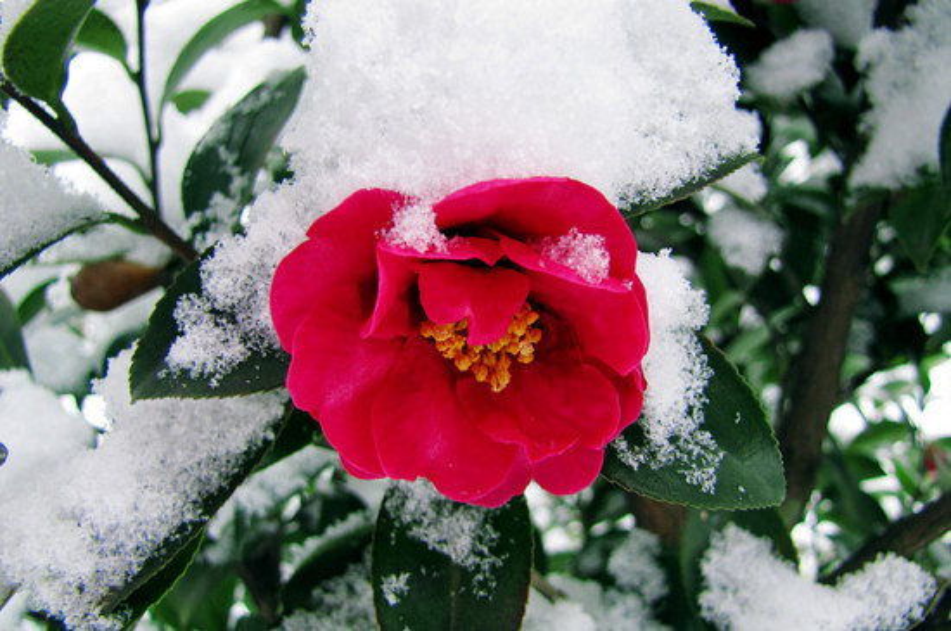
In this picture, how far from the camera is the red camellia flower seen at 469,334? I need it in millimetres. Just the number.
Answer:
184
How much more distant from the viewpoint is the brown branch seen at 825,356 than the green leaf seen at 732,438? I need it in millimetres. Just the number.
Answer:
123
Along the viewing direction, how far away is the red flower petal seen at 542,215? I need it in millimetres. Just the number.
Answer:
182
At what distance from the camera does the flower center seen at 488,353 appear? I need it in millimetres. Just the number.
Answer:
209
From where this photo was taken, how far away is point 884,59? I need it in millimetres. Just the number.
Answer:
302
